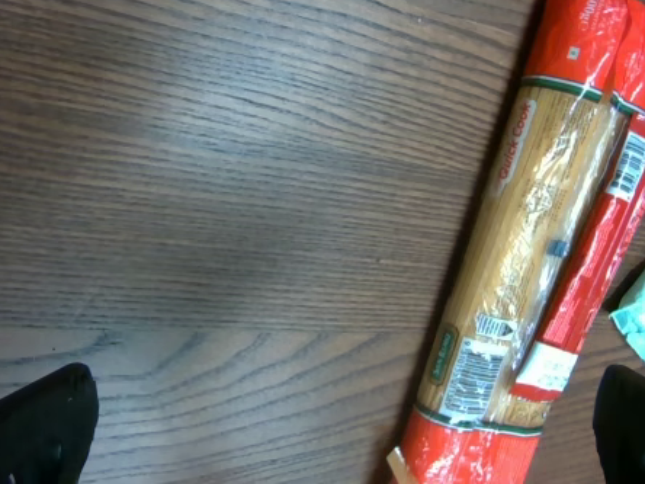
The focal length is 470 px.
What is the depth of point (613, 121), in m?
0.232
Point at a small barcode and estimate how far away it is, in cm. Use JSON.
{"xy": [632, 163], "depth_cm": 23.5}
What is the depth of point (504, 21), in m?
0.238
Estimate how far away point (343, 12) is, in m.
0.208
